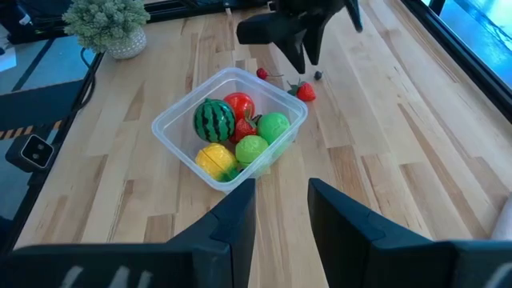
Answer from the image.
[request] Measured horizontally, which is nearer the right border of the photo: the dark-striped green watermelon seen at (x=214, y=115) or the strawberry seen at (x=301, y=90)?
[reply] the strawberry
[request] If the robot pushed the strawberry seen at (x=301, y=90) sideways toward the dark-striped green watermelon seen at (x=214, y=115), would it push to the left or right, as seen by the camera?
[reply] left
